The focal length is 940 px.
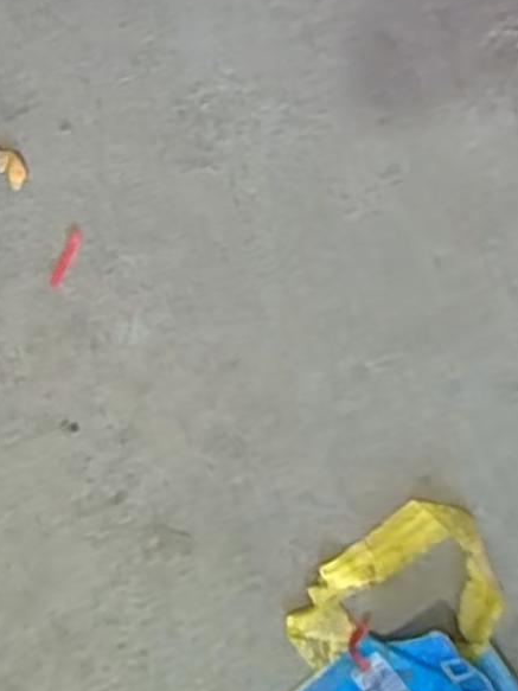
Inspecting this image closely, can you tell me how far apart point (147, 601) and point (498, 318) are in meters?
0.216

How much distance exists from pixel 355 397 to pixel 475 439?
0.196 ft

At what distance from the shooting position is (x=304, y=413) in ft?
1.539

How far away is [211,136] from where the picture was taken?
0.472 meters

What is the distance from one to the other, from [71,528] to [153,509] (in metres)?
0.040

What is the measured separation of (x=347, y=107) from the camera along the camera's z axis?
0.475 m

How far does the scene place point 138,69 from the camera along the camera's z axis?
0.470m

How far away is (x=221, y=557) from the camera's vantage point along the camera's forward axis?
46.5cm

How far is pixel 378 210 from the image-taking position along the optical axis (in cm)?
47.3

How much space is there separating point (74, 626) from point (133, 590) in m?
0.032

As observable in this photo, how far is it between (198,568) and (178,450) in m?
0.055

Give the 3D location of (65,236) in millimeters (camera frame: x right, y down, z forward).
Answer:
(-97, -54, 466)

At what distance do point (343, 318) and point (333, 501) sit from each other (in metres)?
0.087

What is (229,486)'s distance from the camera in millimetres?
467

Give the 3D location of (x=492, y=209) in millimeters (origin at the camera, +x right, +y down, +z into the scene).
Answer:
(115, -68, 478)

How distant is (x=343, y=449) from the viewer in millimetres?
471

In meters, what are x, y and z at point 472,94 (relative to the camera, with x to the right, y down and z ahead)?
(0.108, -0.127, 0.478)

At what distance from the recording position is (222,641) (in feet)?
1.523
